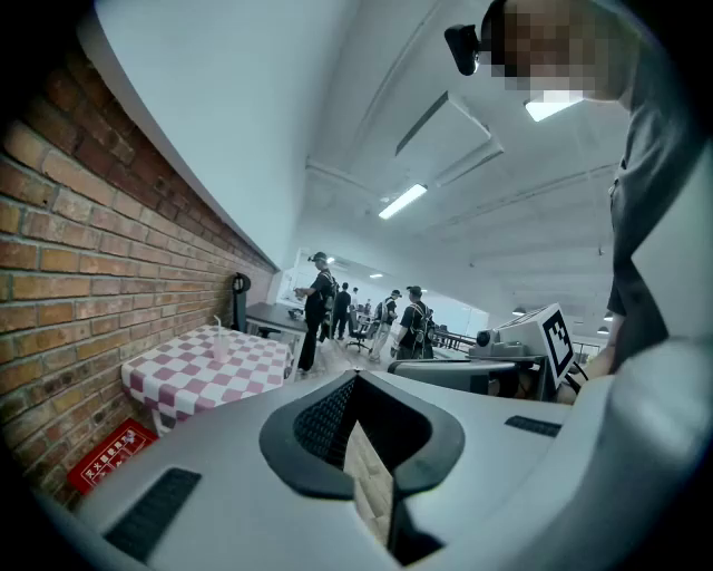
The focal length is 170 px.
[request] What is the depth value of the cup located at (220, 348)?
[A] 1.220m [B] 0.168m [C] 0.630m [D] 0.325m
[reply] C
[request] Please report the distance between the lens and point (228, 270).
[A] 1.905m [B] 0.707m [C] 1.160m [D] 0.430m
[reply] C
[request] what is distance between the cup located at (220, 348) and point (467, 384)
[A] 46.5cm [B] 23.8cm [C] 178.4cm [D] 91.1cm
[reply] D
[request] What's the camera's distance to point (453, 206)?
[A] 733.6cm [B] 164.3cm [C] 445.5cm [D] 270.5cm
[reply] D
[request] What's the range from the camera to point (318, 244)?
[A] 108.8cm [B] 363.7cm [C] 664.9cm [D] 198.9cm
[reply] B
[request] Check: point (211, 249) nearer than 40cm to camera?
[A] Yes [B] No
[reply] B
